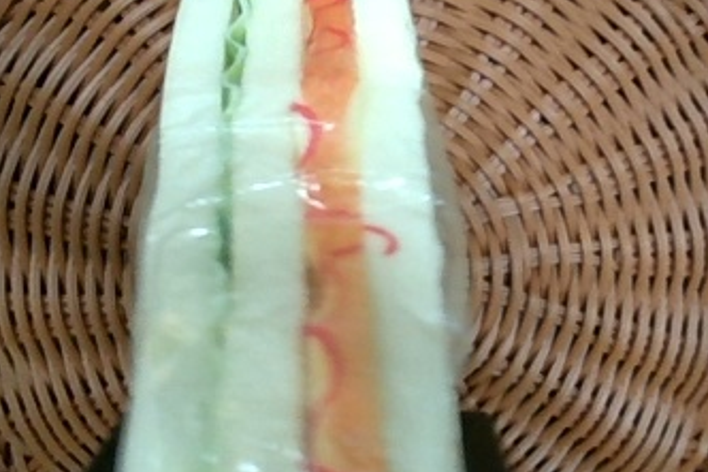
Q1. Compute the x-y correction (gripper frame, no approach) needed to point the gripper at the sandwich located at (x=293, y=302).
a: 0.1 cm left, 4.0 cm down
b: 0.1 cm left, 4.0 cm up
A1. b

